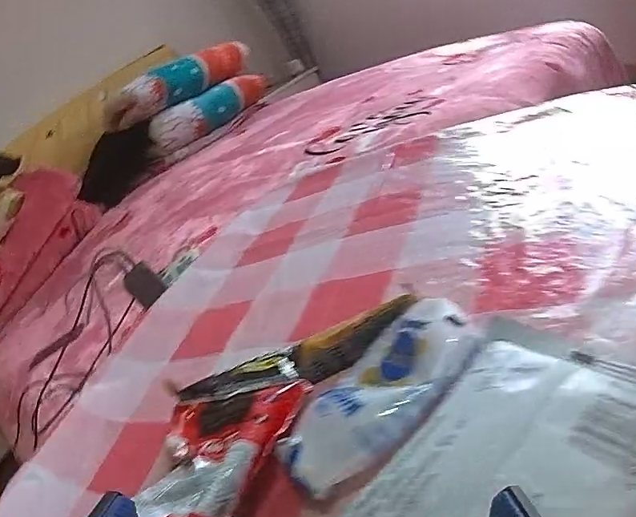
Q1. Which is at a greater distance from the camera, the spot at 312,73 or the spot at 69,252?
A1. spot at 312,73

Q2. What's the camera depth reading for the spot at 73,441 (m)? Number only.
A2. 0.29

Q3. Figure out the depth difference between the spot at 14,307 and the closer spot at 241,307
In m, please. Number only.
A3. 1.11

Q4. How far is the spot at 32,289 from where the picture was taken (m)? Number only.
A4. 1.54

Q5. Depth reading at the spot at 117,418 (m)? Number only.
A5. 0.31

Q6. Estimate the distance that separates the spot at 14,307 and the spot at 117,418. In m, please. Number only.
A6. 1.47

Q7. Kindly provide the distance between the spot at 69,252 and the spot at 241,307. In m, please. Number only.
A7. 1.61

